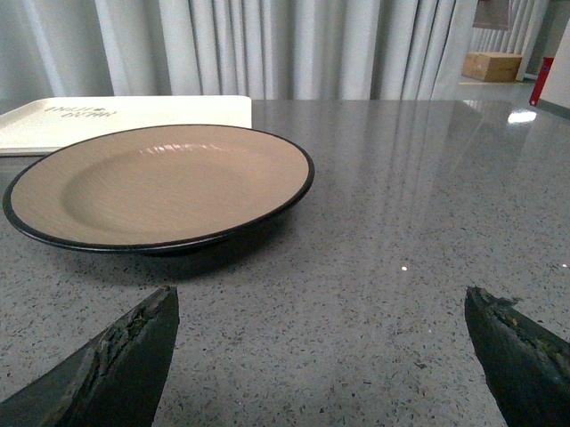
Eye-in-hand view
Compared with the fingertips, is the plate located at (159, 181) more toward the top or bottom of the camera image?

Top.

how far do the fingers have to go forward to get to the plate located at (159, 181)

21.7 cm forward.

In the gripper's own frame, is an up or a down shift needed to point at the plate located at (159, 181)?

Down.

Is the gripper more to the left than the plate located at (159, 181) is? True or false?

false

